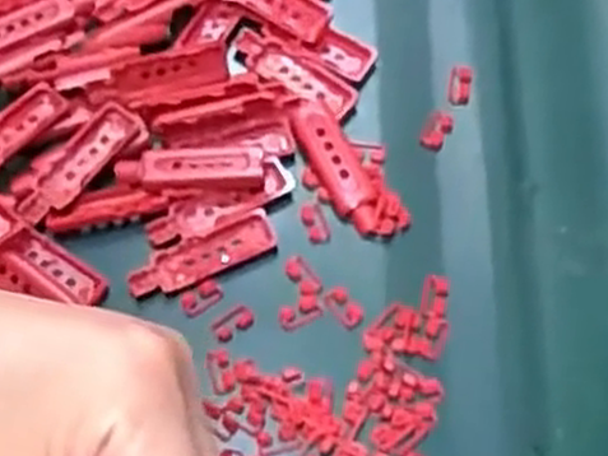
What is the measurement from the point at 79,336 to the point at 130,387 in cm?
1.7

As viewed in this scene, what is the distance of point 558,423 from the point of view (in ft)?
1.103

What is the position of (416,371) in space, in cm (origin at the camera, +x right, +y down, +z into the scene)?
(3.8, 4.8, 34.0)

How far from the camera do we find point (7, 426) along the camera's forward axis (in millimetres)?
215

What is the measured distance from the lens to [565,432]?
0.335 m

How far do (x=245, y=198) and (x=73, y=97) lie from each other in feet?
0.252

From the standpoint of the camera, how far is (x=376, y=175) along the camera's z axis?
37.7 cm

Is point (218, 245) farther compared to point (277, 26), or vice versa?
point (277, 26)

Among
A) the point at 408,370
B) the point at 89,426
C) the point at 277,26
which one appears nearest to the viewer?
the point at 89,426

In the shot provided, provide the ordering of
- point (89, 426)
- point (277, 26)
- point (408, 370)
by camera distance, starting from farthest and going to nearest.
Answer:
1. point (277, 26)
2. point (408, 370)
3. point (89, 426)

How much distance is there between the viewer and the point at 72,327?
0.731 feet

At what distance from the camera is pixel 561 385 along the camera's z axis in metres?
0.343

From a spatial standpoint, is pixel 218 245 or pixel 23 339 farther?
pixel 218 245

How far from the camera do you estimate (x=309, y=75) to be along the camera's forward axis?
39.3 cm

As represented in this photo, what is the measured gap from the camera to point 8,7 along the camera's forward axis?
39.6 centimetres

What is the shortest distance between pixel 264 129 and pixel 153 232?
0.191 feet

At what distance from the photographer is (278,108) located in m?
0.378

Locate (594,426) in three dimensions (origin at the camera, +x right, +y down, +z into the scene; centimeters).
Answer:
(9.5, 6.5, 33.7)

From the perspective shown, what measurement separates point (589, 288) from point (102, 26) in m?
0.209

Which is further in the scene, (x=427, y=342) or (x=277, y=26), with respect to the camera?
(x=277, y=26)

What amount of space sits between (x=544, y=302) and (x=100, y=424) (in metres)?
0.195

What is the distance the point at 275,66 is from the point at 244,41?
0.016 metres

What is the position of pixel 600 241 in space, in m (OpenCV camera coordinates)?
(0.105, 0.005, 0.365)
